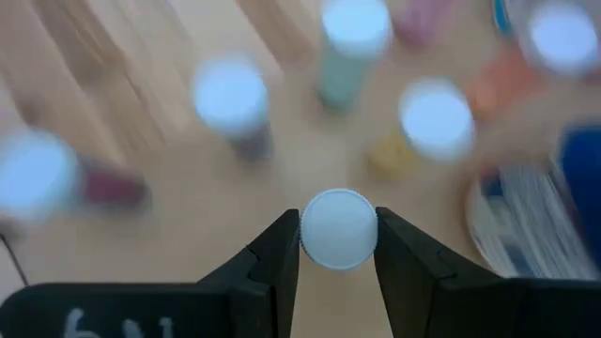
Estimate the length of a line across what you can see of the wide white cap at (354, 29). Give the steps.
Physical span ≈ 2.6 cm
Edges: (324, 29), (391, 29)
Span in the image = 391 − 324 = 67 px
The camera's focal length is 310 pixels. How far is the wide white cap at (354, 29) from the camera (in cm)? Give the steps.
Depth = focal length × physical span / span in the image = 310 × 2.6 / 67 = 12.0 cm
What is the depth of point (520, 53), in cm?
12.8
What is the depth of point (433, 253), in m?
0.07
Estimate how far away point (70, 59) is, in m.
0.23
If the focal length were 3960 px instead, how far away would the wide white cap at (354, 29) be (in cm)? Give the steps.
Depth = focal length × physical span / span in the image = 3960 × 2.6 / 67 = 153.7 cm
